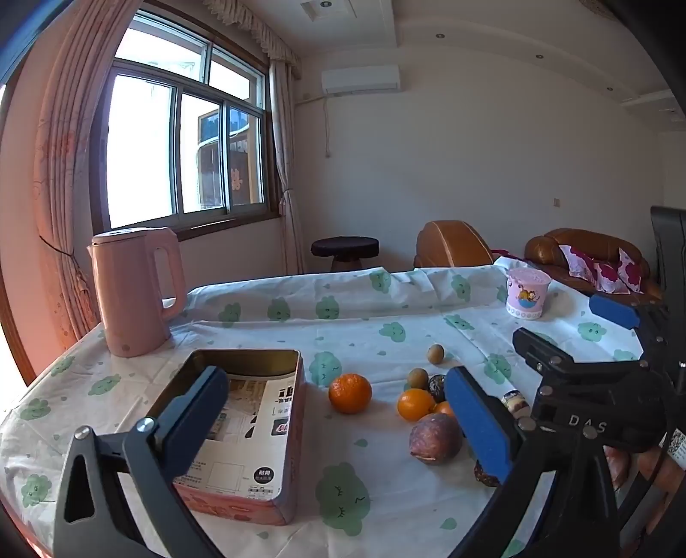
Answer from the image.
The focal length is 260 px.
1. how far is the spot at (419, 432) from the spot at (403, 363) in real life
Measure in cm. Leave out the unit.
15.4
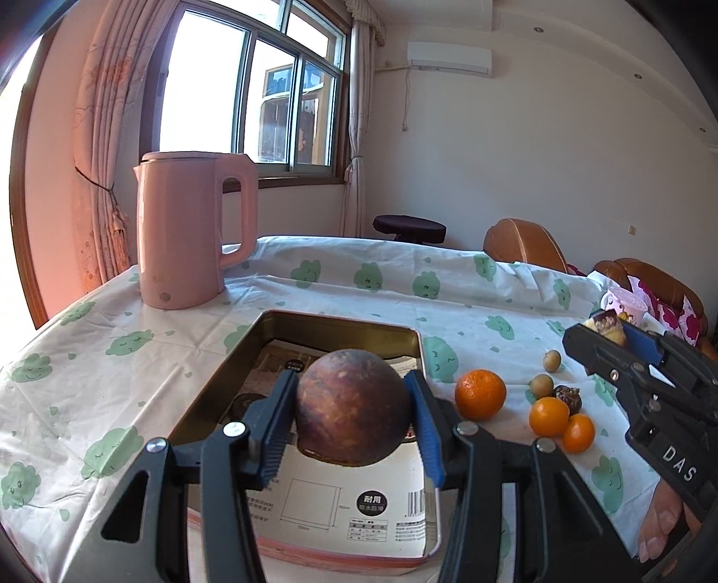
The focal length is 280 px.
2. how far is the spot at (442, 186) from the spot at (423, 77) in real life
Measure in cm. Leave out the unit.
112.9
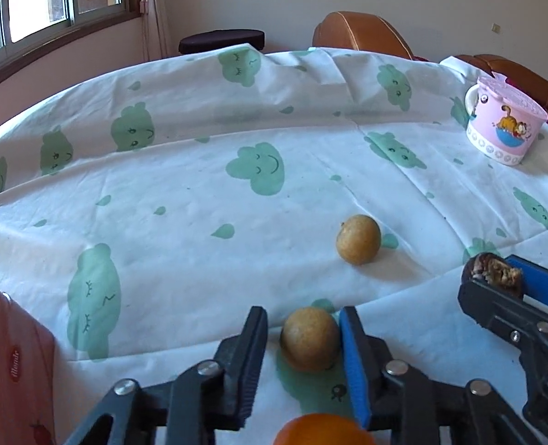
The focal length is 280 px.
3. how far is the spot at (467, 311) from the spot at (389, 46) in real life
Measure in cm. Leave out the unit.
122.4
